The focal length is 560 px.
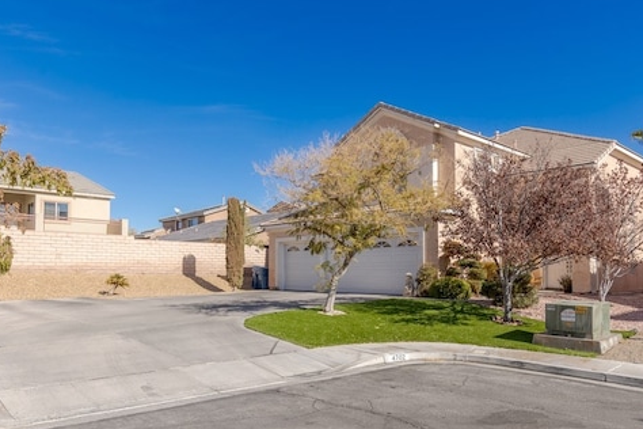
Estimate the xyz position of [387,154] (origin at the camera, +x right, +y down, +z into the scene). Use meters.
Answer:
(1.88, -1.72, 16.00)

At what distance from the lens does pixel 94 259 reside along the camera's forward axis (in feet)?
87.8

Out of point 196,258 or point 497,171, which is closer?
point 497,171

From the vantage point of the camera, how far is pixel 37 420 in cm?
745

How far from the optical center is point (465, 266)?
21466mm

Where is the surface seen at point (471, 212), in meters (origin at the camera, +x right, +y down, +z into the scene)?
(4.39, -0.06, 16.40)

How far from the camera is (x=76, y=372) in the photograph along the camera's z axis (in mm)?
9797

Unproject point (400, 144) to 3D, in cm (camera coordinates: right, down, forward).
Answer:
(230, -202, 1620)

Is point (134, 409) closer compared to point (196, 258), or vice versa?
point (134, 409)

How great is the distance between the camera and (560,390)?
9072mm

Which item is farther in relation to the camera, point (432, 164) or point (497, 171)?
point (432, 164)

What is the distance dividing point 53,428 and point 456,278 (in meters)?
15.8

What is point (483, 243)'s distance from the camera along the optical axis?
15.0 meters

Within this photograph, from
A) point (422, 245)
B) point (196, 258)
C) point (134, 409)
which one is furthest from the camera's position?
point (196, 258)

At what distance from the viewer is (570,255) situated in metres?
14.9

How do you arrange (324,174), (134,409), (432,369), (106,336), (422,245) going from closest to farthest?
(134,409)
(432,369)
(106,336)
(324,174)
(422,245)

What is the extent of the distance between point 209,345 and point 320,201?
524 cm

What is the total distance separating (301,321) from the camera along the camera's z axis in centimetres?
1523

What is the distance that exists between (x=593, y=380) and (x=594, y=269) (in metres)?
14.8

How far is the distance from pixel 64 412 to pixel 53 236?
65.0 ft

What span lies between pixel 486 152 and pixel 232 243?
52.5 feet

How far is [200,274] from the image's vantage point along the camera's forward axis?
3107 cm

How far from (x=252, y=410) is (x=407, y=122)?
19630 millimetres
